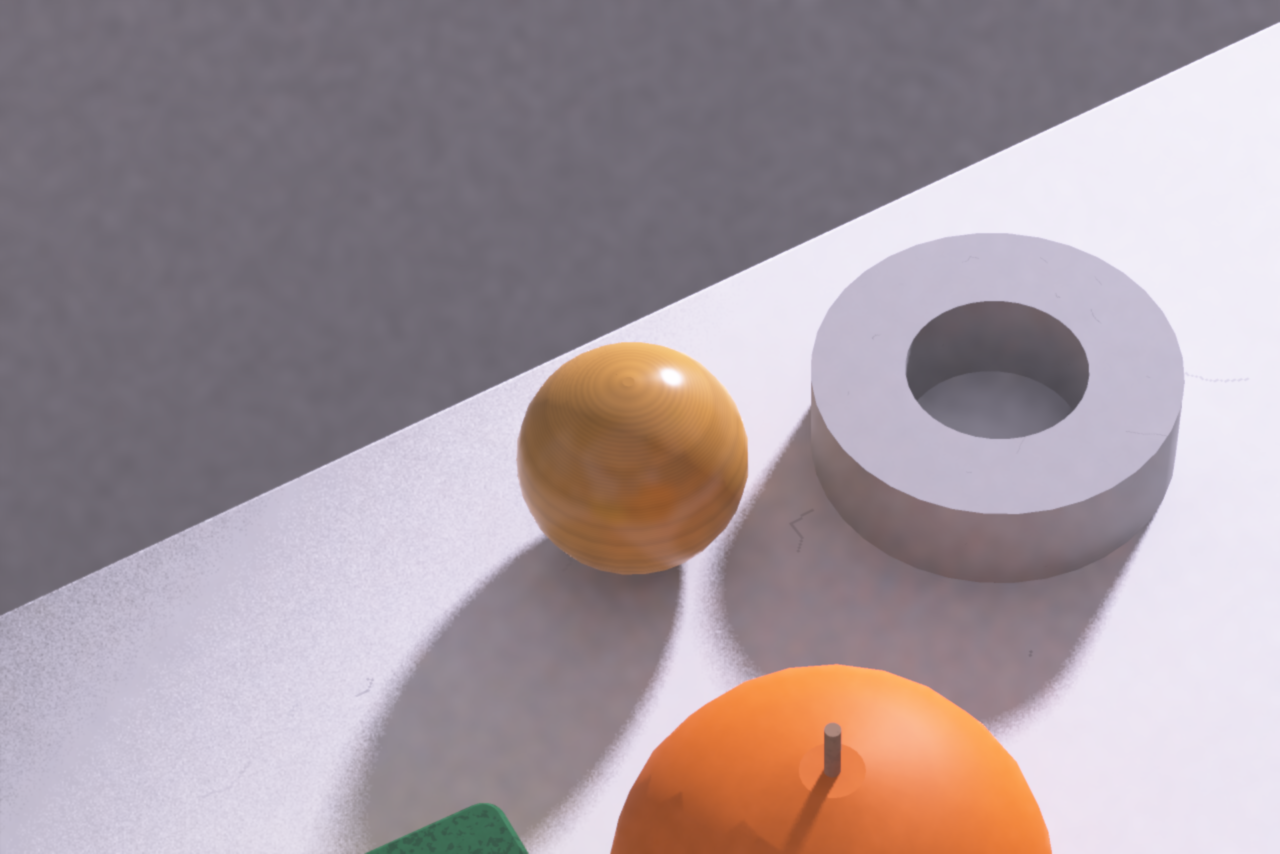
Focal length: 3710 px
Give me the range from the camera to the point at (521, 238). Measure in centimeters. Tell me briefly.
Depth: 114 centimeters.
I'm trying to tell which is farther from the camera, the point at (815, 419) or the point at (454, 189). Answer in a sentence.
The farther one is the point at (454, 189).
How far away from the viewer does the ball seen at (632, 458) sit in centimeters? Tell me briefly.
Roughly 61 centimeters from the viewpoint.
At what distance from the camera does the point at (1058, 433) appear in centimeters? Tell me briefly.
64 centimeters, roughly.
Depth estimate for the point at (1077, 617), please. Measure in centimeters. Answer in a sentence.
It's 63 centimeters away.
